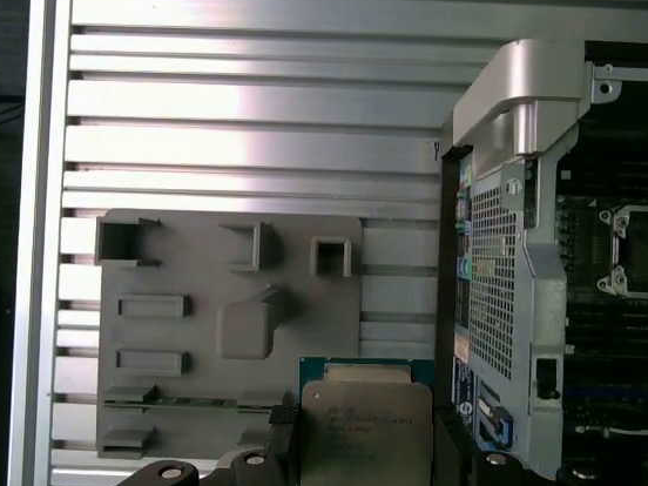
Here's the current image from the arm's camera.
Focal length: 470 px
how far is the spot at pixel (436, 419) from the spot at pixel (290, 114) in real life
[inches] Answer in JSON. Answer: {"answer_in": 12.2}
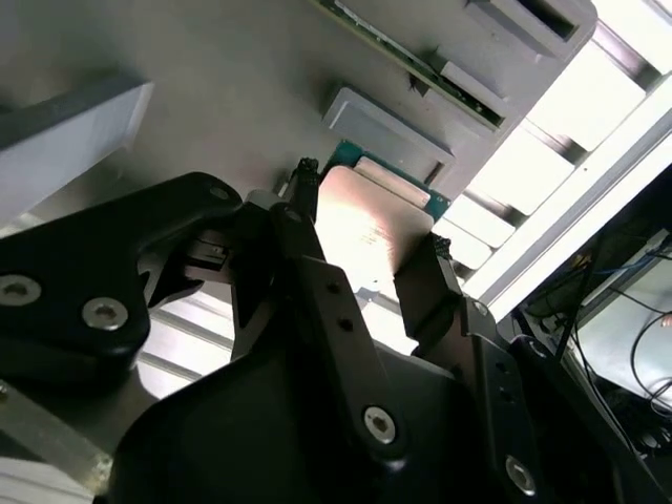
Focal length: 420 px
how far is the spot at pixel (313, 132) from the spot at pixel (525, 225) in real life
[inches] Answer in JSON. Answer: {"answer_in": 4.7}
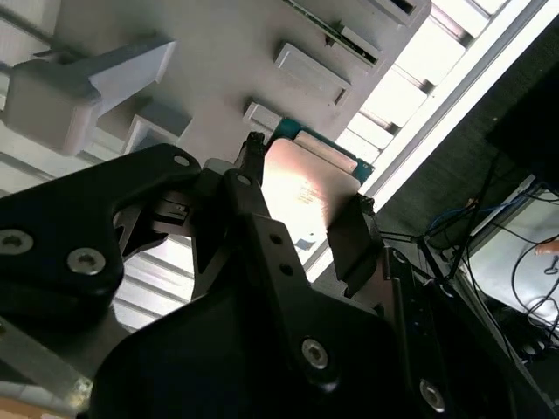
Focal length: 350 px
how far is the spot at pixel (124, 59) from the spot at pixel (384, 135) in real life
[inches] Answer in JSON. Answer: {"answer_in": 7.9}
